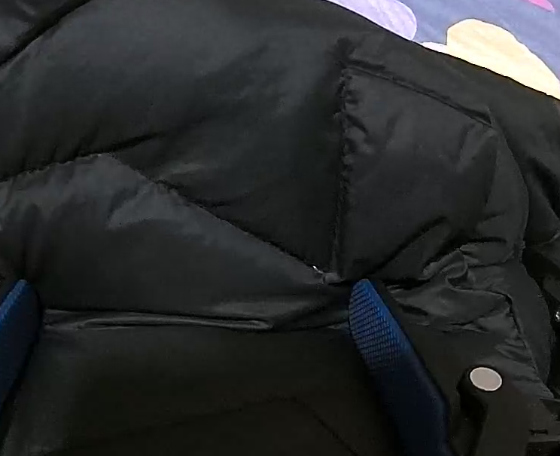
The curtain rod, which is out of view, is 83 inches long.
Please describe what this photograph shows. A black quilted garment lies on a patterned fabric surface, with the blue-tipped fingers of a gripper in the foreground.
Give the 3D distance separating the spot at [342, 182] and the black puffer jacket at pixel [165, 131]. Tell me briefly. About 4.2 cm, straight-line.
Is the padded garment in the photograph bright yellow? No, it is black.
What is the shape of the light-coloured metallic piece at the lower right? Round, like a disc.
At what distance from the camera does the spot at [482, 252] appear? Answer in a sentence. The spot at [482, 252] sits about 12.2 cm away.
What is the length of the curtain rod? 83 inches.
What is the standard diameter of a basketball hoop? 18 inches (about 46 cm).
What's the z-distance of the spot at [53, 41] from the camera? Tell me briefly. Looks like 9.0 cm.
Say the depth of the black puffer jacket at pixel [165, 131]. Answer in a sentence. It's roughly 9.8 cm from the lens.
